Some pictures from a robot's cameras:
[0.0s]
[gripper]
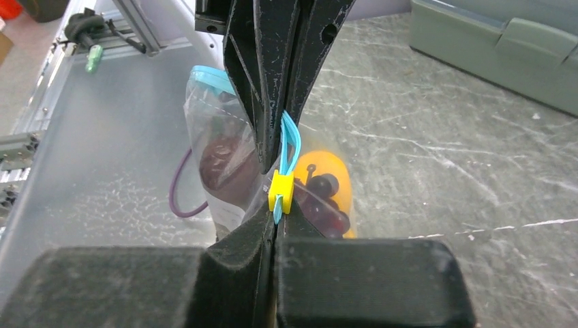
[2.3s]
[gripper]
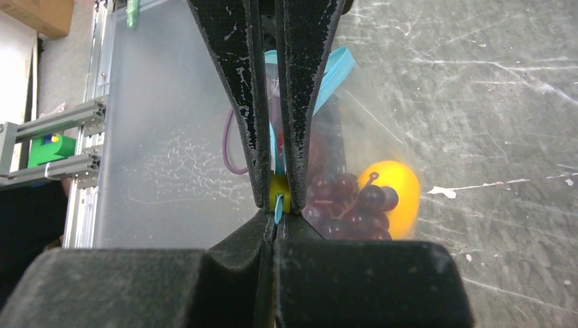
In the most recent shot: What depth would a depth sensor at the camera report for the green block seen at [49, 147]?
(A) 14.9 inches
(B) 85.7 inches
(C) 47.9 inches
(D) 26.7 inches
D
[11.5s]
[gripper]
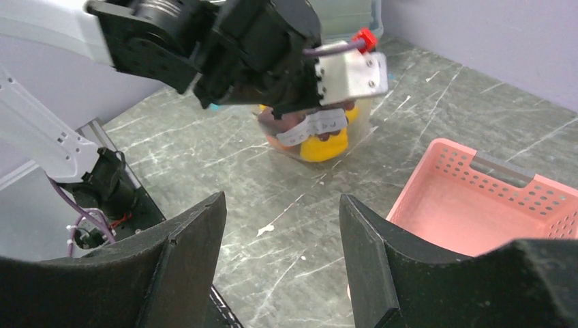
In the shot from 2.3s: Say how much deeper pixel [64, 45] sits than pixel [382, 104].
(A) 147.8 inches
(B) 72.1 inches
B
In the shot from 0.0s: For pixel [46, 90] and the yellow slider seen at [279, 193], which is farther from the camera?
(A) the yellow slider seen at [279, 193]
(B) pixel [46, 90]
B
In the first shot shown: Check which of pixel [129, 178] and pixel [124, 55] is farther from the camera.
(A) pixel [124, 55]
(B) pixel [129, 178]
A
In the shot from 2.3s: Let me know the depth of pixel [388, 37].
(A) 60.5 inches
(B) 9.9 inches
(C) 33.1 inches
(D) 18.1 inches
D
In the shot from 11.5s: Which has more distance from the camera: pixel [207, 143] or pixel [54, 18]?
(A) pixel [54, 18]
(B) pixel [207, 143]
B
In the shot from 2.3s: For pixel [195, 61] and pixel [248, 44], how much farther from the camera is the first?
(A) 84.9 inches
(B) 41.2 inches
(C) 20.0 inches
C
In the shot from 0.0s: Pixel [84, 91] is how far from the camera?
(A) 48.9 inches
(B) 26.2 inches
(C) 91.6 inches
B
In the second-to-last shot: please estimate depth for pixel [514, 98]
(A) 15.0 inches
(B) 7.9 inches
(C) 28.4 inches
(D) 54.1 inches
A
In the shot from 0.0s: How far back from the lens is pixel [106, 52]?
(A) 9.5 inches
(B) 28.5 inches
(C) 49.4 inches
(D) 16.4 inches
B
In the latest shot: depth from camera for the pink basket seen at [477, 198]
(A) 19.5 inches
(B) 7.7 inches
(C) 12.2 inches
A
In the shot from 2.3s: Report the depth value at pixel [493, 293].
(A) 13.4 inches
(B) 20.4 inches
A
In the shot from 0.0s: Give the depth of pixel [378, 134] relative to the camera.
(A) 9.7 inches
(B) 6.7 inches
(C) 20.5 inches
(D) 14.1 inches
C
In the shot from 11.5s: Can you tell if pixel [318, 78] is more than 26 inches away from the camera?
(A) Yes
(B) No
B
